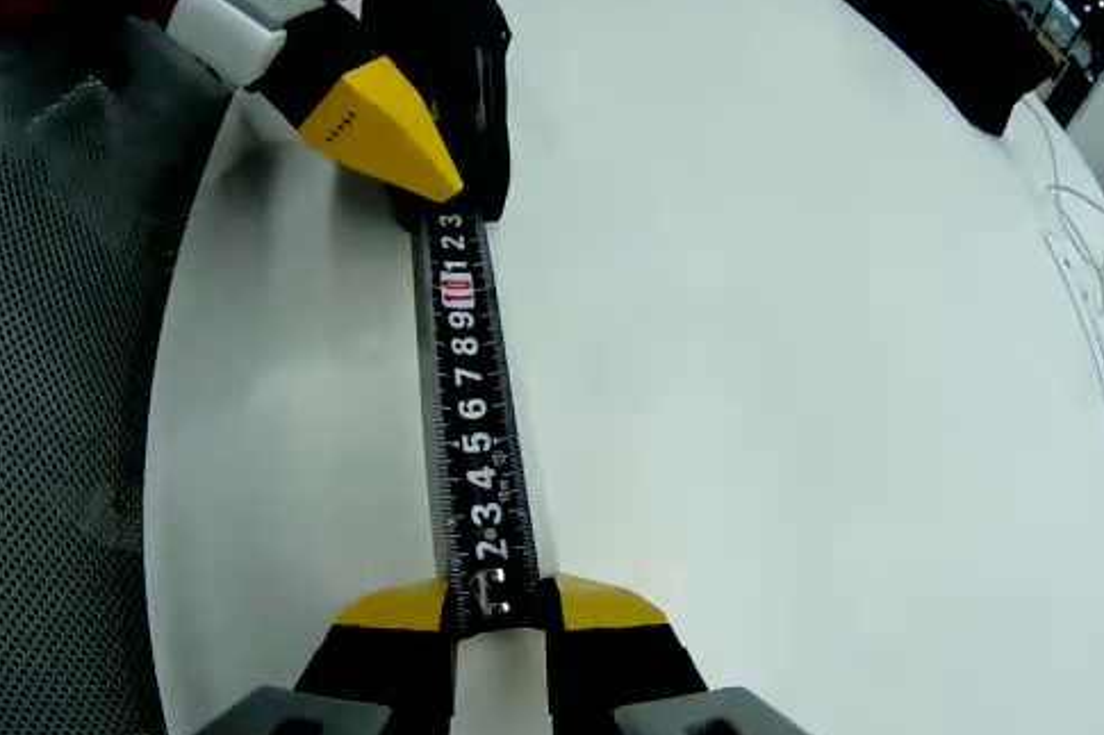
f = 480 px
Prompt: Could you tell me the width of the tape measure?
Response: 2.3 cm

Prompt: Please report the distance between the lens and the tape measure.
Response: 12.4 cm

